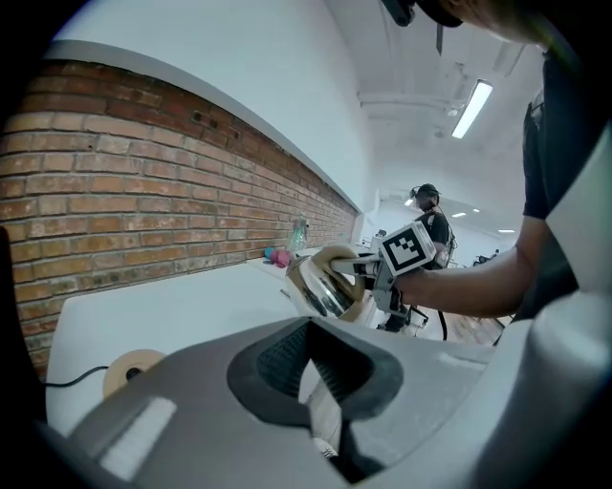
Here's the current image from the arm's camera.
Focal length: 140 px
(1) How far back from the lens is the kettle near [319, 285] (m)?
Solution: Close to 0.308 m.
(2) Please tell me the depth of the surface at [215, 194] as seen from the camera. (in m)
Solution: Looks like 0.538 m.
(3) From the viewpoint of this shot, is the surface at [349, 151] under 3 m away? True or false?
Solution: True
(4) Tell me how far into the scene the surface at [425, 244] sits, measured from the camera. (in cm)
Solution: 18.2 cm, roughly.
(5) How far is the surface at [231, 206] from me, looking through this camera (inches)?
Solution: Maybe 24.6 in.
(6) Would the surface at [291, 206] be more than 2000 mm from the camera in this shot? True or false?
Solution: False
